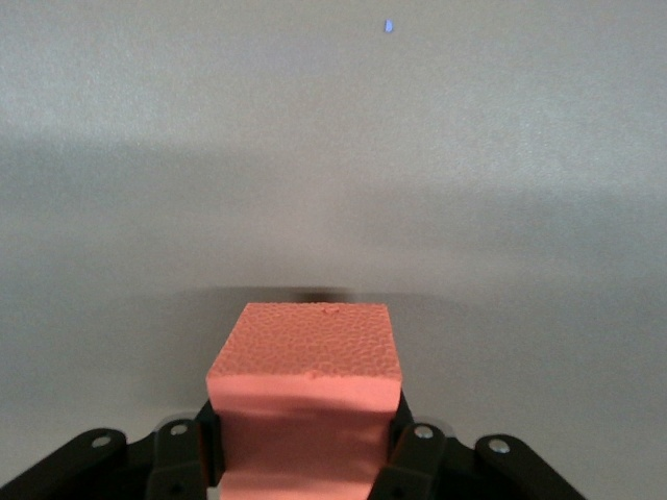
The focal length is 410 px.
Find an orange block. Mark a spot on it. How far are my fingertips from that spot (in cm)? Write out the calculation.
Where the fingertips would meet: pixel (311, 407), depth: about 16.4 cm
Orange block: pixel (304, 375), depth: about 11.8 cm
Ahead = object depth - fingertip depth = 11.8 - 16.4 = -4.6 cm
Right of the fingertips: about 0.1 cm
Down from the fingertips: about -2.7 cm
Distance = sqrt(ahead^2 + right^2 + down^2) = sqrt((-4.6)^2 + 0.1^2 + (-2.7)^2) = 5.3 cm
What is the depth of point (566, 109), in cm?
18.9
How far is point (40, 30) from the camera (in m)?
0.174
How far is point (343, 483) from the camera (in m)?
0.128
